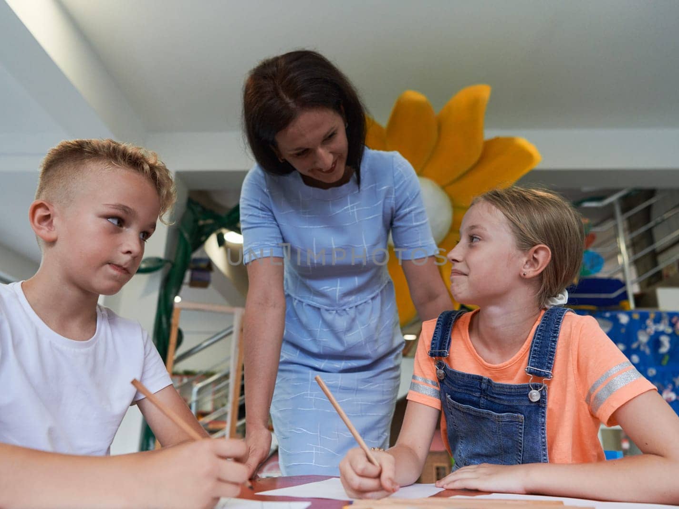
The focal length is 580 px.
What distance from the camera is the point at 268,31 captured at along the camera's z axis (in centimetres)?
269

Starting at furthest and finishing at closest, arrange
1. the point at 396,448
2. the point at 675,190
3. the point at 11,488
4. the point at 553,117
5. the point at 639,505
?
the point at 675,190 > the point at 553,117 > the point at 396,448 > the point at 639,505 > the point at 11,488

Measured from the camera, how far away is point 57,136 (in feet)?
10.7

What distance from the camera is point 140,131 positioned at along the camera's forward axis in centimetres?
343

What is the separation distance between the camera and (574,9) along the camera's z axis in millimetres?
2523

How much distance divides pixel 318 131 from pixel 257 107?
0.45 feet

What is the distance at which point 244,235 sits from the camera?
1317mm

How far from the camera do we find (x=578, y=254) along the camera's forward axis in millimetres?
1104

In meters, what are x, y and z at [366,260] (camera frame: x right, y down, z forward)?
(0.06, 0.01, 1.32)

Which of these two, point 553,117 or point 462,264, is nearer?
point 462,264

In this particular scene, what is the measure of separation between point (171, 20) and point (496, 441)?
2.34 meters

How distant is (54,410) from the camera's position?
0.81 metres

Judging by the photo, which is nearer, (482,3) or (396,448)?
(396,448)

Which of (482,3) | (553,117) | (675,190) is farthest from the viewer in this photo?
(675,190)

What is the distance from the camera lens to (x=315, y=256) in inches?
52.0

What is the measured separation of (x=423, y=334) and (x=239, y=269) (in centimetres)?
353

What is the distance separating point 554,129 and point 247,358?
299cm

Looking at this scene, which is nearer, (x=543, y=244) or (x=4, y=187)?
(x=543, y=244)

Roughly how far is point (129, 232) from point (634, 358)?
3.03 meters

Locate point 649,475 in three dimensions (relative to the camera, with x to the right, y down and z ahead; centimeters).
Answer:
(37, 26, 70)

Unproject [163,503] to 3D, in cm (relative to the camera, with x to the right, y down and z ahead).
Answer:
(-15, 21, 49)

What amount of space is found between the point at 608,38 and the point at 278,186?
6.98 feet

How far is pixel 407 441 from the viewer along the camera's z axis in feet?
3.20
